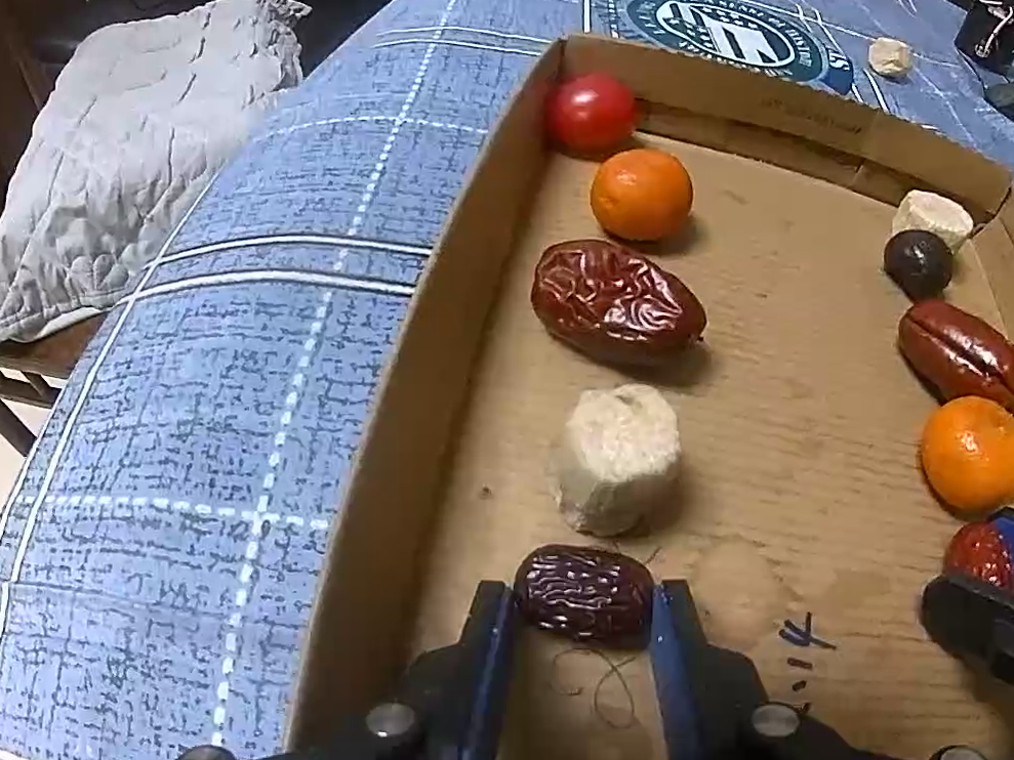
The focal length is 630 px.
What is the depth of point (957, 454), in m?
0.142
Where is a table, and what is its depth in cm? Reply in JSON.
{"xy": [200, 367], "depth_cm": 14.0}
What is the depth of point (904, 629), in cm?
13.5
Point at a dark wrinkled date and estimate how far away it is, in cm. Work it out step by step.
Pixel: (584, 594)
Endpoints: (577, 642), (588, 547)
Size in the image = sqrt((588 - 577)^2 + (642 - 547)^2) = 96 px
True size ≈ 1.9 cm
Depth = focal length * true size / size in the image = 630 * 1.9 / 96 = 12.5 cm
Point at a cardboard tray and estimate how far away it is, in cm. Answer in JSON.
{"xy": [426, 305], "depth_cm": 12.7}
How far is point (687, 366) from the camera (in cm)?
16.6
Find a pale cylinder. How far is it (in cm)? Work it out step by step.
Pixel: (617, 459)
Endpoints: (558, 460), (682, 460)
Size in the image = 682 - 558 = 124 px
True size ≈ 2.3 cm
Depth = focal length * true size / size in the image = 630 * 2.3 / 124 = 11.7 cm
